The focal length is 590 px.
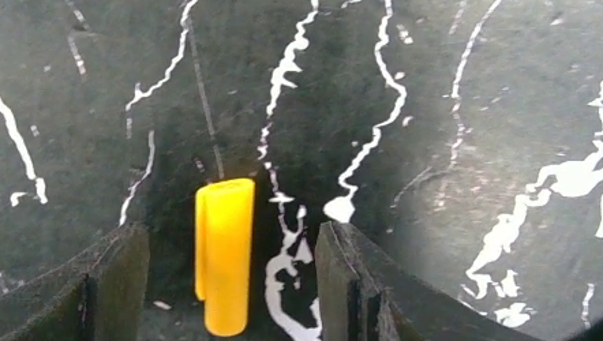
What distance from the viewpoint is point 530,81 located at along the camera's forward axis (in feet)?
0.45

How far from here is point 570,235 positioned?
0.487ft

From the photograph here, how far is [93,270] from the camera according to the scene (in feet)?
0.35

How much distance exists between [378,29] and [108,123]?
71mm

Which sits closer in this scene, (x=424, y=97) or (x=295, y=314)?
(x=424, y=97)

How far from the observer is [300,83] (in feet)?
0.46

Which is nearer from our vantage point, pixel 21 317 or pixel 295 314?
pixel 21 317

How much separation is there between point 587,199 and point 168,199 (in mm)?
103

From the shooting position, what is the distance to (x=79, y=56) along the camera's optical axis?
5.63 inches

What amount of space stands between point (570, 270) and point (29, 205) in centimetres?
14.2

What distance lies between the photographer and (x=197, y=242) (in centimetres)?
15.1

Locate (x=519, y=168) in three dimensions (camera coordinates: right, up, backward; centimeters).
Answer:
(5.2, 0.1, -14.4)

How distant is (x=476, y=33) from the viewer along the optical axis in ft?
0.44

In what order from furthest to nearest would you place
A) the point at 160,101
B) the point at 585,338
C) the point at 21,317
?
the point at 160,101, the point at 21,317, the point at 585,338

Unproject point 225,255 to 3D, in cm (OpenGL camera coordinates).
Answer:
(-1.9, -2.2, -15.0)

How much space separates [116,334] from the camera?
0.12 m

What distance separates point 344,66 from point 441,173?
3.5cm

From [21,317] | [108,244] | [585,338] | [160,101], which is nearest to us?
[585,338]

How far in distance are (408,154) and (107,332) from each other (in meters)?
0.08

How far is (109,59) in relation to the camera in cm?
14.3

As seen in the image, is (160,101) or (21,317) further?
(160,101)

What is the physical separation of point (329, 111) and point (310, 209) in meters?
0.03

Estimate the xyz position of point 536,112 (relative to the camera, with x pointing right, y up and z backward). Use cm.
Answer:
(5.4, 1.3, -14.0)
